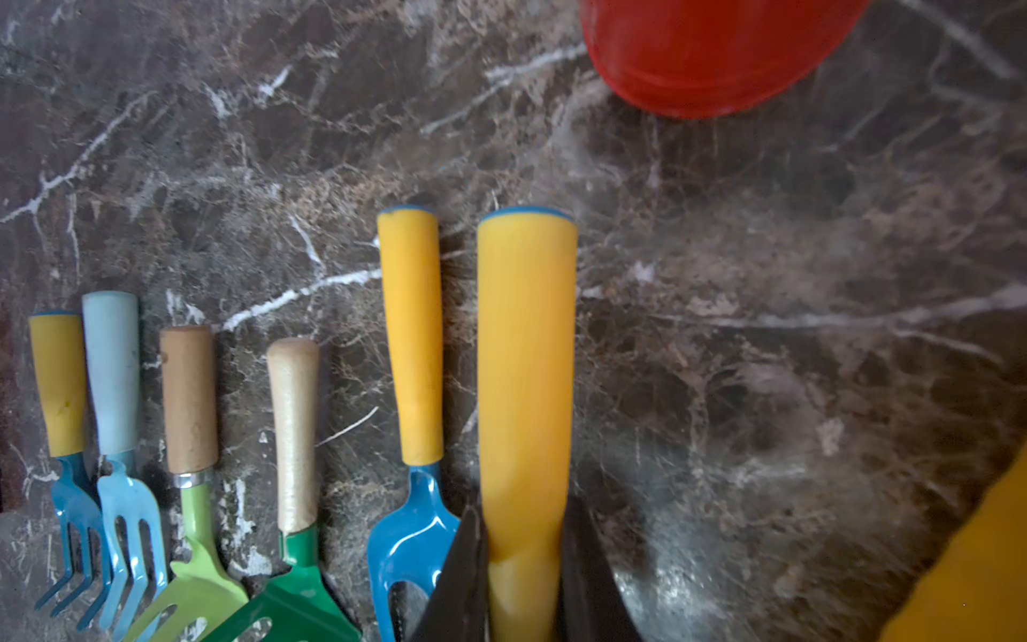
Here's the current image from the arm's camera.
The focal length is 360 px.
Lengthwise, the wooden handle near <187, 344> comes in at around 79 mm.
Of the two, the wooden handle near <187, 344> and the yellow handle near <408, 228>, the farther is the wooden handle.
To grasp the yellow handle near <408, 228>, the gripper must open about 23 mm.
